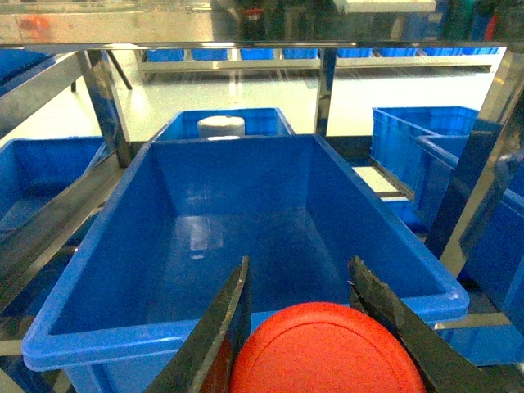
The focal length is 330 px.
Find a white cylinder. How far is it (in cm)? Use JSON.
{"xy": [221, 128], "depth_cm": 96.7}
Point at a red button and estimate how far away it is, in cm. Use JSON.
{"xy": [327, 353], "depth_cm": 6.5}
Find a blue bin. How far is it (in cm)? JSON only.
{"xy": [246, 246], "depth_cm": 64.7}
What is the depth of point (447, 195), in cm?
39.7
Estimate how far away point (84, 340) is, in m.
0.238
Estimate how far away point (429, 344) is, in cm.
6.4
